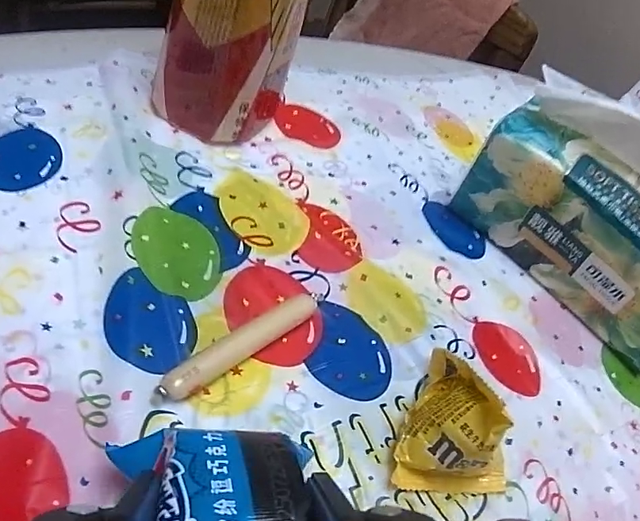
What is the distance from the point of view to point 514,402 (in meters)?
0.27

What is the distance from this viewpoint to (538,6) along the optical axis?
3.157ft

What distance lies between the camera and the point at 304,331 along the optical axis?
0.26m

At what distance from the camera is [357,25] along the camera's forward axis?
74.1cm

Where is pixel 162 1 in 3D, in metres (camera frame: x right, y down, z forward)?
(-0.452, -0.805, 1.650)

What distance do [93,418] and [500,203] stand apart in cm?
24.2

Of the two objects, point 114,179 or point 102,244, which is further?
point 114,179

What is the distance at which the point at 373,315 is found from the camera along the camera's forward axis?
27.3 cm

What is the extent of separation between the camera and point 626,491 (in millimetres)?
254

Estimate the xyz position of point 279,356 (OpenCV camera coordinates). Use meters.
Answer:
(-0.017, 0.039, 0.242)

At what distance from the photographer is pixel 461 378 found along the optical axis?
0.768ft

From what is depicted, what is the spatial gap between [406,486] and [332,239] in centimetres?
12.8

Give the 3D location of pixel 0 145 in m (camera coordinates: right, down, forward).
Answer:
(-0.163, -0.065, 0.273)

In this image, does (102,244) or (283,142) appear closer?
(102,244)

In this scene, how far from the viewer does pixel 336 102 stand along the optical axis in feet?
1.29

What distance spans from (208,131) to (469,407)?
0.648 feet

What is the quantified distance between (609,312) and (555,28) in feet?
2.66

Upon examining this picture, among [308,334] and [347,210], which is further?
[347,210]

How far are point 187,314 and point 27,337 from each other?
6.7 cm

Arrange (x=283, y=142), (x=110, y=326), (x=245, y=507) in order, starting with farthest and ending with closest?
(x=283, y=142)
(x=110, y=326)
(x=245, y=507)

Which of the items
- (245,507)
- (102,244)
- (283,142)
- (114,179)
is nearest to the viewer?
(245,507)

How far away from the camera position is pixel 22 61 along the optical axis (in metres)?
0.33

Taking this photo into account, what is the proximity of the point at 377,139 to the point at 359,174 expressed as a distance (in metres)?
0.04
